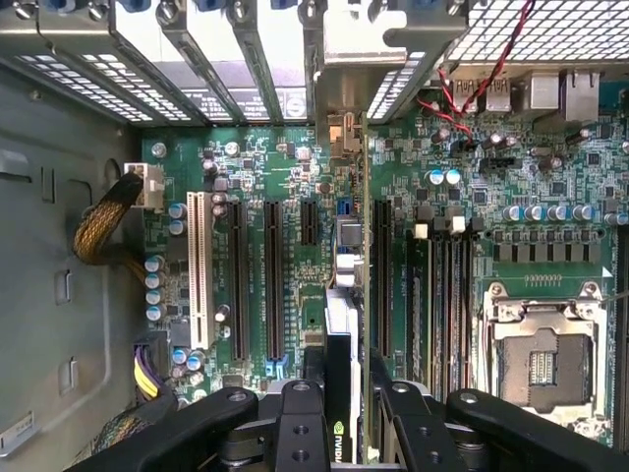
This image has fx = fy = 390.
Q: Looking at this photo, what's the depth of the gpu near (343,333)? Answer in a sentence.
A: The gpu near (343,333) sits 0.138m from the camera.
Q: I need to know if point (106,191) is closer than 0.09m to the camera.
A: no
